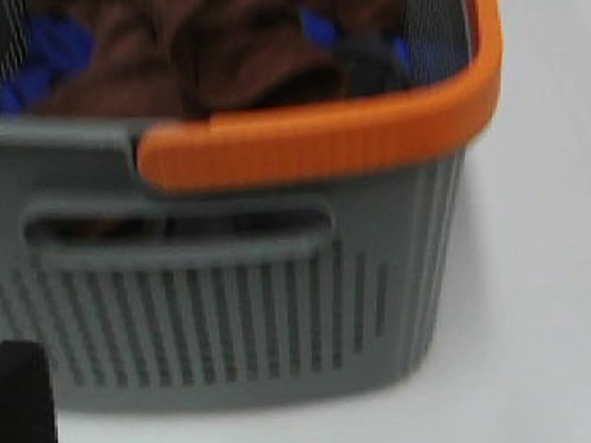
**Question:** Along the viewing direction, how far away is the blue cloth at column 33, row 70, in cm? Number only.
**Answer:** 50.6

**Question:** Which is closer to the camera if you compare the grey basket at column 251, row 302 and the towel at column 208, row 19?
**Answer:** grey basket

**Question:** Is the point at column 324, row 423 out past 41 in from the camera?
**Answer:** No

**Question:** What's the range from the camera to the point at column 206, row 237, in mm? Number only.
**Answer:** 370

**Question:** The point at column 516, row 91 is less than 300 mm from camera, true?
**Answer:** No

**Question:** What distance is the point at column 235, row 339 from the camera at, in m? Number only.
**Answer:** 0.396

